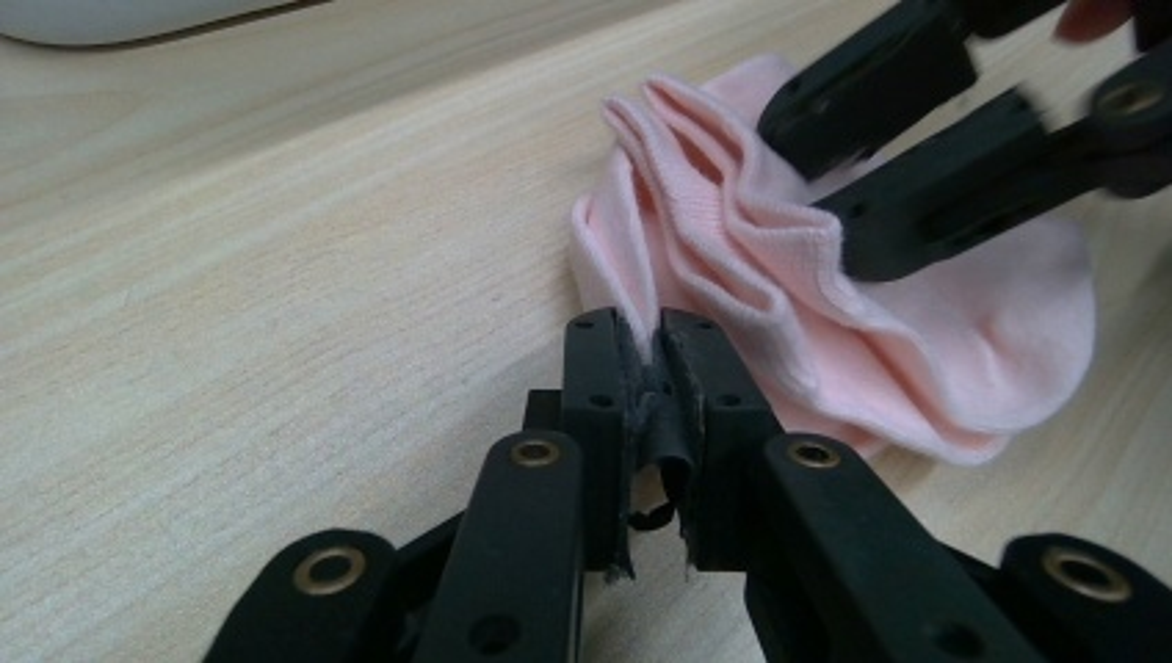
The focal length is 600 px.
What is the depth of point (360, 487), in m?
0.099
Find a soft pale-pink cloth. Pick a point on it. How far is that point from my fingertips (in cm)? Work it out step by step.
Where the fingertips would meet: at (637, 371), depth ≈ 11.4 cm
Soft pale-pink cloth: at (924, 363), depth ≈ 9.8 cm
Ahead = object depth - fingertip depth = 9.8 - 11.4 = -1.6 cm
Right of the fingertips ≈ 4.6 cm
Down from the fingertips ≈ -0.2 cm
Straight-line distance = sqrt(ahead^2 + right^2 + down^2) = sqrt((-1.6)^2 + 4.6^2 + (-0.2)^2) = 4.9 cm
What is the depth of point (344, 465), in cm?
10.0
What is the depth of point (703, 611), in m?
0.099
